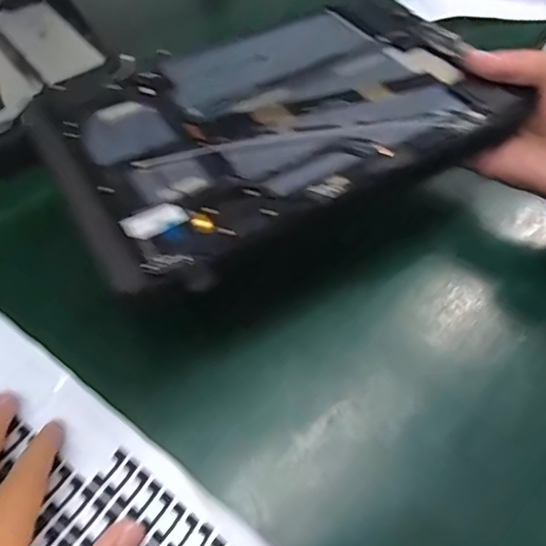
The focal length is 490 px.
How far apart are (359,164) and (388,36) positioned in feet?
0.398

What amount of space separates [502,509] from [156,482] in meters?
0.168

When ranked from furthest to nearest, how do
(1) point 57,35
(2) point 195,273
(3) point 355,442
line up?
(1) point 57,35
(3) point 355,442
(2) point 195,273

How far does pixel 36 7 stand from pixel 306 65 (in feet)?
1.019

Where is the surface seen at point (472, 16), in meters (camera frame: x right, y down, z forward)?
(0.187, -0.240, 0.451)

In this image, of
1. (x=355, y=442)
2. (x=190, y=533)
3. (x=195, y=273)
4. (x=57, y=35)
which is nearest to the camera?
(x=195, y=273)

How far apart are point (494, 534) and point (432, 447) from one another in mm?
45

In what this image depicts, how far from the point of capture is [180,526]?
23.1 cm

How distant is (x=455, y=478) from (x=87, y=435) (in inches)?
7.36

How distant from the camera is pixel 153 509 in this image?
23.4cm

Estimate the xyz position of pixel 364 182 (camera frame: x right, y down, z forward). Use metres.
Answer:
(0.044, -0.044, 0.236)

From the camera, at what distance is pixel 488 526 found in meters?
0.237

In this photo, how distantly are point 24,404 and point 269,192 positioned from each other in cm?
17.0

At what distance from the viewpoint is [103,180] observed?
0.752 ft

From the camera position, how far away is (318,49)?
0.295 metres

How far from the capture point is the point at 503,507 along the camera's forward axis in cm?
24.2

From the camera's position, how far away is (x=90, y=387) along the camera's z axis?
0.263 meters

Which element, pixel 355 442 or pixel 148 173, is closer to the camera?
pixel 148 173

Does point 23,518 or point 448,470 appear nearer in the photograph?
point 23,518

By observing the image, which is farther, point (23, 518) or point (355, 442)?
point (355, 442)

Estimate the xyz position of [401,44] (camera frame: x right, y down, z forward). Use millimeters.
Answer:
(80, -143, 301)

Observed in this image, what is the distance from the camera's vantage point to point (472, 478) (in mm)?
250

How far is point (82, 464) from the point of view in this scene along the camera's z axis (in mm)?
245
